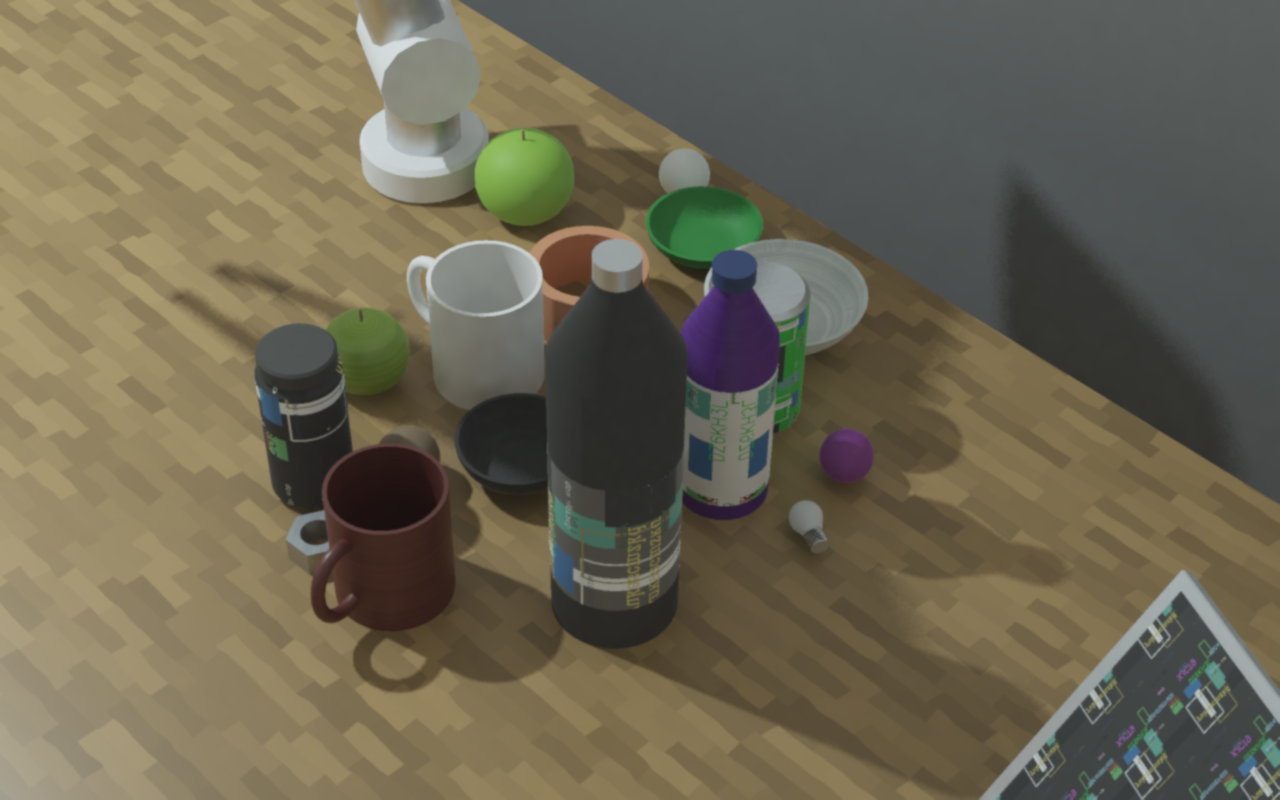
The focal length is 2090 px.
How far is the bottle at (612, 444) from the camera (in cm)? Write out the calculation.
Actual size ≈ 8.5 cm
Endpoints: (547, 444), (683, 444)
Apparent size = 683 - 547 = 136 px
Distance = focal length * actual size / apparent size = 2090 * 8.5 / 136 = 130.6 cm
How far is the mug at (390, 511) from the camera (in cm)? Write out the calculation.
Actual size ≈ 12.6 cm
Endpoints: (377, 629), (399, 444)
Apparent size = sqrt((399 - 377)^2 + (629 - 444)^2) = 186 px
Distance = focal length * actual size / apparent size = 2090 * 12.6 / 186 = 141.6 cm
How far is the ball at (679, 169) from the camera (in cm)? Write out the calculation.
Actual size ≈ 4.1 cm
Endpoints: (659, 173), (707, 164)
Apparent size = sqrt((707 - 659)^2 + (173 - 164)^2) = 49 px
Distance = focal length * actual size / apparent size = 2090 * 4.1 / 49 = 174.9 cm
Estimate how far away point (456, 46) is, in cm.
166.9
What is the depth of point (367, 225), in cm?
174.0
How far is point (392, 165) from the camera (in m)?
1.74
